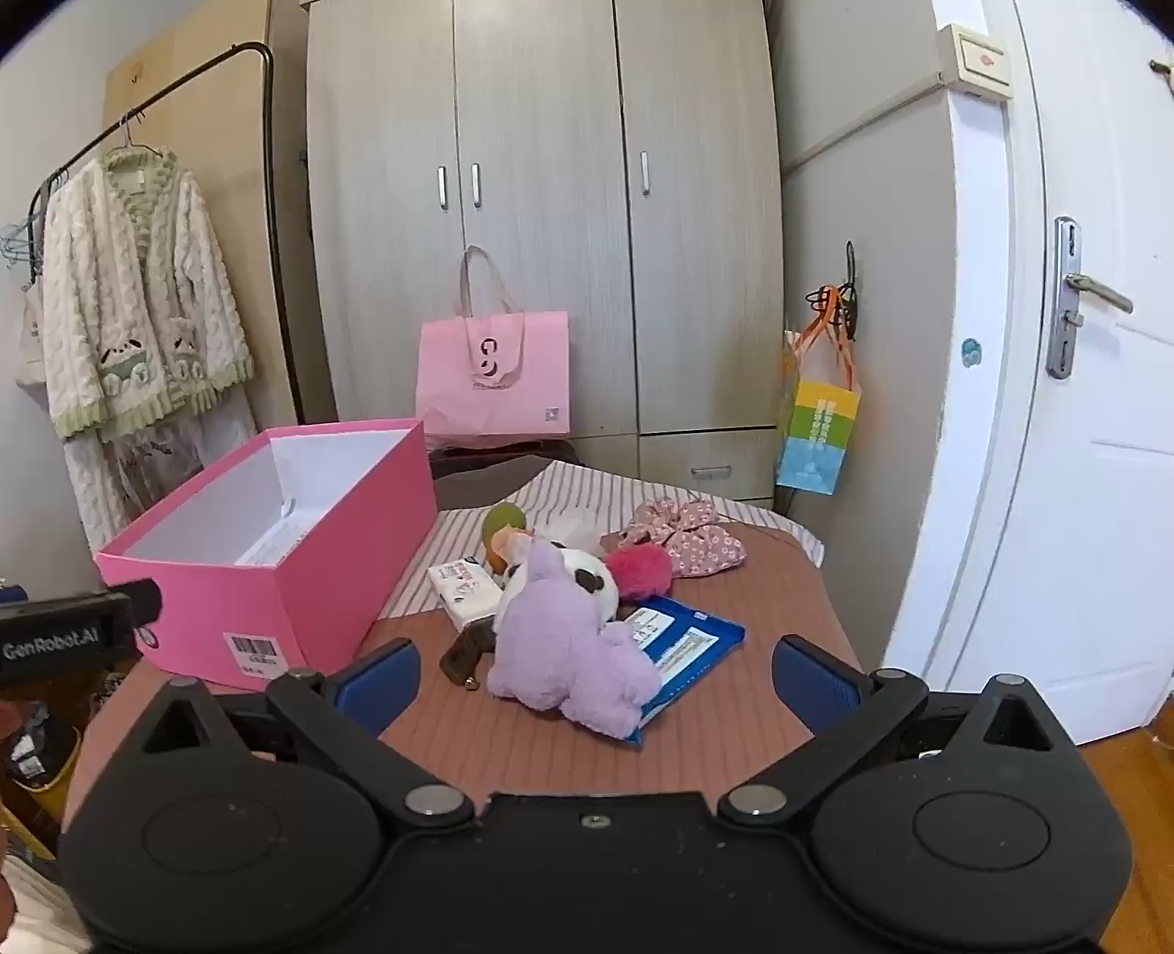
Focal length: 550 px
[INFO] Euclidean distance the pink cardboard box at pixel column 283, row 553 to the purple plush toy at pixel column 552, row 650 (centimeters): 36.4
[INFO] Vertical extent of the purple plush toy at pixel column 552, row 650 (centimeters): 8.5
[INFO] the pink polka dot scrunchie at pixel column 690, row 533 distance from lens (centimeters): 46.7
